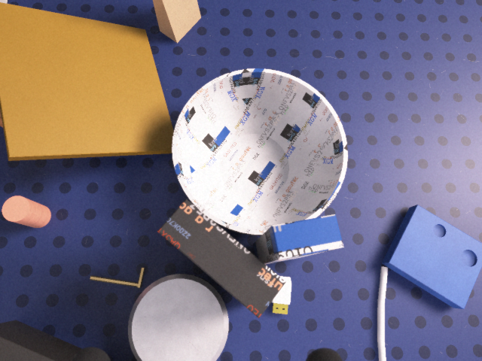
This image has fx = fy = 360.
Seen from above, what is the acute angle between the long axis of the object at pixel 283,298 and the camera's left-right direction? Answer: 84 deg
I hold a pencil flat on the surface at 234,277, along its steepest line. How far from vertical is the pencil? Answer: 90 deg
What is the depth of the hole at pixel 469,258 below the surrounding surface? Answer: 0.3 cm
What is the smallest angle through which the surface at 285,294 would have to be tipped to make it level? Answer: 1 deg
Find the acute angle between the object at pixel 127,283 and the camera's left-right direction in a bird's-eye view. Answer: 9 deg
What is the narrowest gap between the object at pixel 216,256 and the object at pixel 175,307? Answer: 0.6 cm
